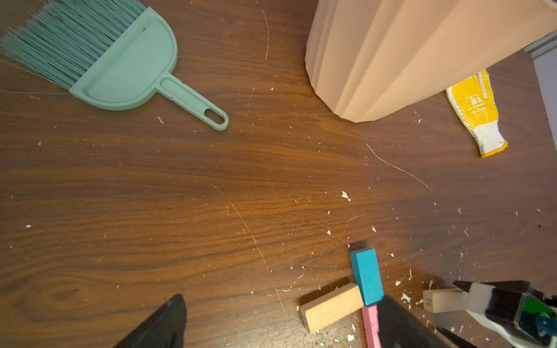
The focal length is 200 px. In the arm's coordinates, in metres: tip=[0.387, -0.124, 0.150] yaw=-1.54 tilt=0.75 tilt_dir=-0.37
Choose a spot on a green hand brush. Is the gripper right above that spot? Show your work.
Green hand brush: at (121, 66)
Where the gripper would land: (239, 259)
Offset right in the image ≈ -0.128 m
Offset up in the image ≈ 0.185 m
Image right, in the arm's axes = (cos(yaw), sin(yaw)) = (cos(-1.54), sin(-1.54)) = (0.031, -1.000)
Image up, in the arm's axes = (-sin(yaw), cos(yaw)) = (1.000, 0.031)
Move = offset right × image right + offset up × image up = -0.128 × (0.031, -1.000) + 0.185 × (1.000, 0.031) = (0.181, 0.134) m
Target = tip + move = (0.387, -0.124) + (0.181, 0.134) = (0.568, 0.010) m
Length of the move = √(0.181² + 0.134²) = 0.225 m
Lined up (within 0.02 m)? 0.225 ≥ 0.02, so no
